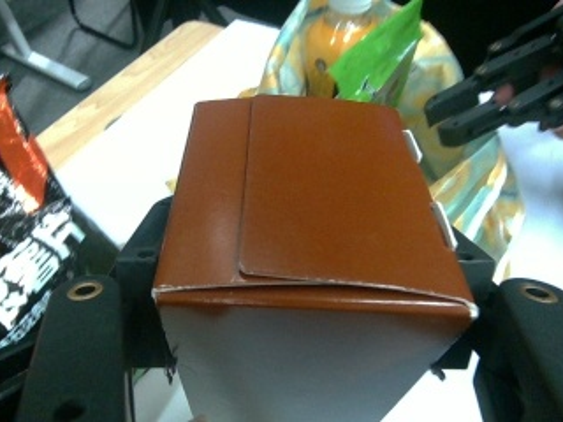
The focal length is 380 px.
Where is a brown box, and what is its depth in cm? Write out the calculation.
Position in the image: (312, 292)
Edges: (160, 259), (456, 259)
Size in the image = 456 − 160 = 296 px
Actual size ≈ 5.5 cm
Depth = focal length × actual size ÷ size in the image = 380 × 5.5 ÷ 296 = 7.1 cm
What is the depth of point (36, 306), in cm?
18.6
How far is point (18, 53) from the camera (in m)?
1.53
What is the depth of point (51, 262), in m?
0.20
